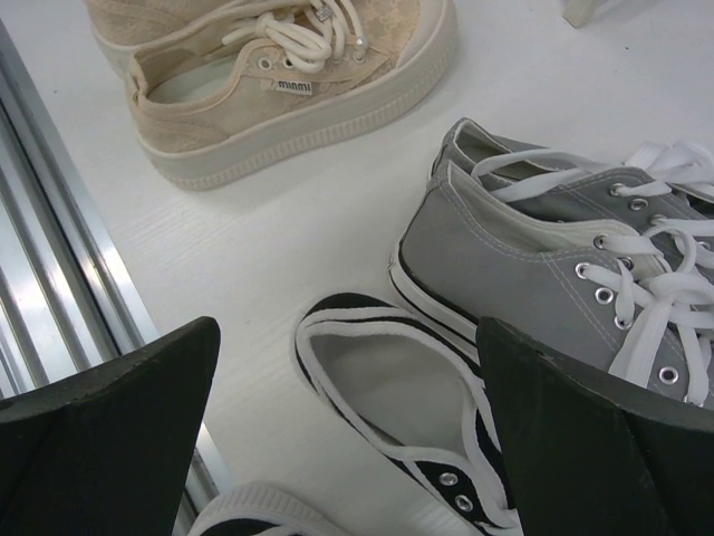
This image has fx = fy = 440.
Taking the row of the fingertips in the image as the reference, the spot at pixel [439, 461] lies below it.
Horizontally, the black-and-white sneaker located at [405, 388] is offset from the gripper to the right.
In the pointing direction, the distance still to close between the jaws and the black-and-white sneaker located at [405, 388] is 4.4 centimetres.
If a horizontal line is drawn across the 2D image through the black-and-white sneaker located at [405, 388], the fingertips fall above it.
